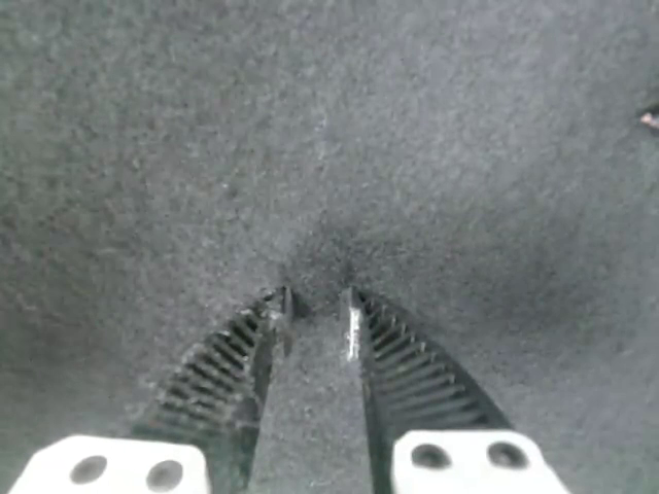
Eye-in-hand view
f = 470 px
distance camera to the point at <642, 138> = 10 cm
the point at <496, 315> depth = 12 cm
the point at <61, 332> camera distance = 12 cm
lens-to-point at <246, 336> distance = 10 cm
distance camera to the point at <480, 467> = 7 cm
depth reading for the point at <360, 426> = 13 cm
